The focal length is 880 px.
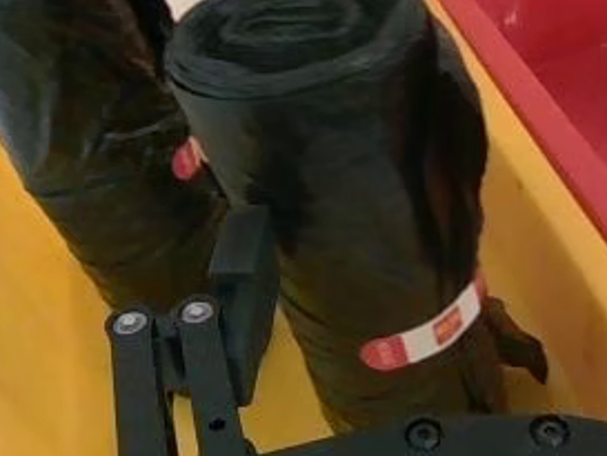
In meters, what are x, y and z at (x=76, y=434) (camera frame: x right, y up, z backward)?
(-0.073, -0.067, -0.306)

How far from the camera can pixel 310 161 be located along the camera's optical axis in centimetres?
15.1

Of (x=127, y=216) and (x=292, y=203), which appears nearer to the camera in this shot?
(x=292, y=203)

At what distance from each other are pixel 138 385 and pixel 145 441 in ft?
0.034

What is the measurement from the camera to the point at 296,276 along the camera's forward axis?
0.178 m

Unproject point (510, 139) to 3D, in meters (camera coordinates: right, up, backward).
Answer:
(0.062, 0.027, -0.258)

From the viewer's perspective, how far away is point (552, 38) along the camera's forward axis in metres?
0.372

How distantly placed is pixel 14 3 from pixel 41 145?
4.4 cm

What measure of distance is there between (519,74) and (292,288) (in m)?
0.133

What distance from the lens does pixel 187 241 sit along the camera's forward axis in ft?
0.880

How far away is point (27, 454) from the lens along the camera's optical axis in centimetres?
27.4

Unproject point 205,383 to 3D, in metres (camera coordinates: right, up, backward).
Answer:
(-0.015, -0.025, -0.148)

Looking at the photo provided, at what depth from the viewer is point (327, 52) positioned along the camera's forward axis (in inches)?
5.80

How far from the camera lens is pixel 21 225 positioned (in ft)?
1.087

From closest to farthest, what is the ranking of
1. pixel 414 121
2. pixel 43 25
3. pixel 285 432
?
pixel 414 121, pixel 43 25, pixel 285 432

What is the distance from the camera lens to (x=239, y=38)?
15.6cm

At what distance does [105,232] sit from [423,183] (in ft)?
0.413

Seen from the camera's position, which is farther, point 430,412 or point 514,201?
point 514,201

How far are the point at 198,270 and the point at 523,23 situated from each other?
0.183 m

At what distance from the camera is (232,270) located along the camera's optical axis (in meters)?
0.162

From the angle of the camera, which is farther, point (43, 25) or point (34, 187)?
point (34, 187)

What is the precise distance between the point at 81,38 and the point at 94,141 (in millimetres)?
32

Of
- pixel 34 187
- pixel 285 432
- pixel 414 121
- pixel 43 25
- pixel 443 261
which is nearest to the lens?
pixel 414 121
